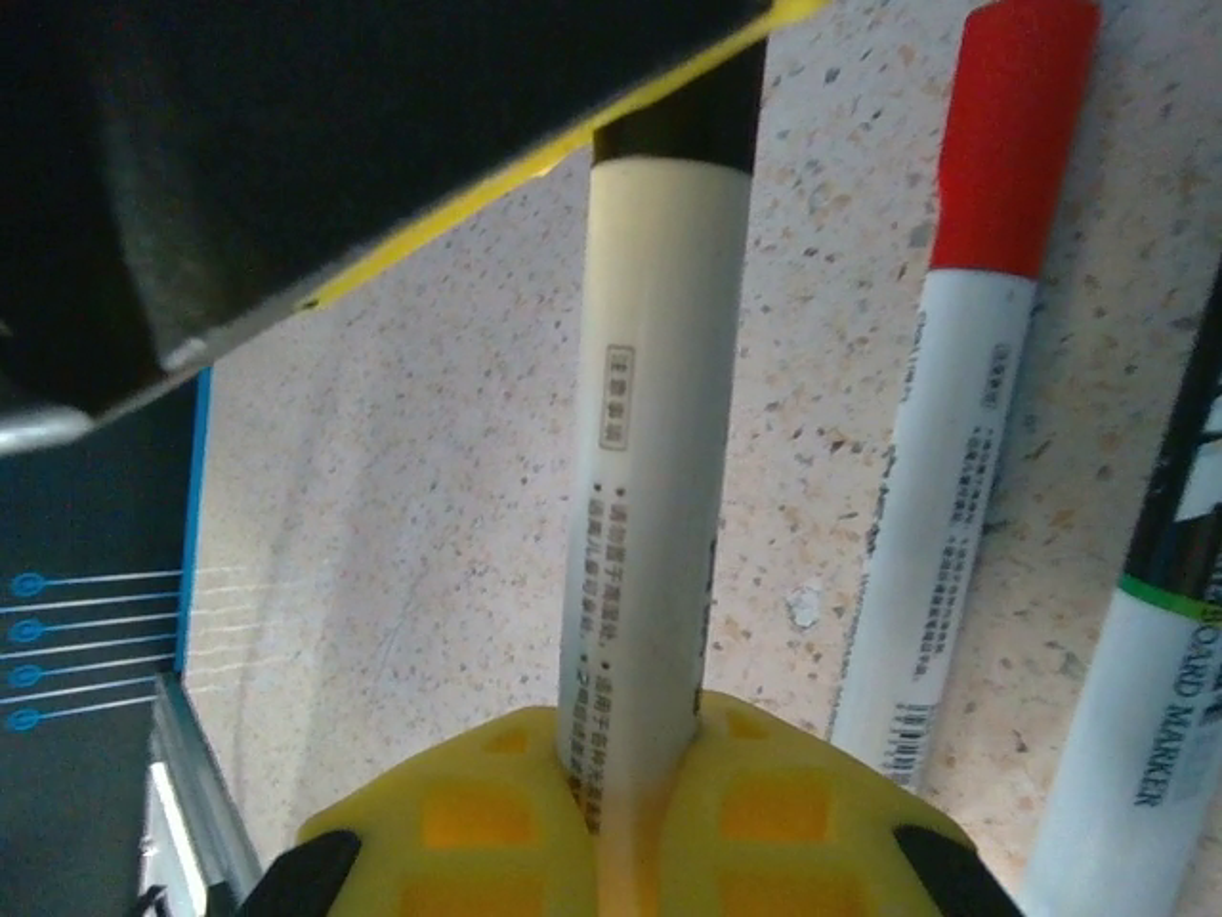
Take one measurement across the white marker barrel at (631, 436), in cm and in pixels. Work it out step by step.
Physical span ≈ 1.4 cm
Edges: (579, 431), (726, 445)
Apparent span = √((726 − 579)² + (445 − 431)²) = 148 px
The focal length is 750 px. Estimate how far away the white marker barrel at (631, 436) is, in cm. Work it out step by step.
Depth = focal length × physical span / apparent span = 750 × 1.4 / 148 = 7.1 cm
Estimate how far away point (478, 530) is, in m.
0.237
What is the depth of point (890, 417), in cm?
13.3
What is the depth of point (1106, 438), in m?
0.108
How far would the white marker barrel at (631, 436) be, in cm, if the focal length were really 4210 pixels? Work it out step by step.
Depth = focal length × physical span / apparent span = 4210 × 1.4 / 148 = 39.8 cm
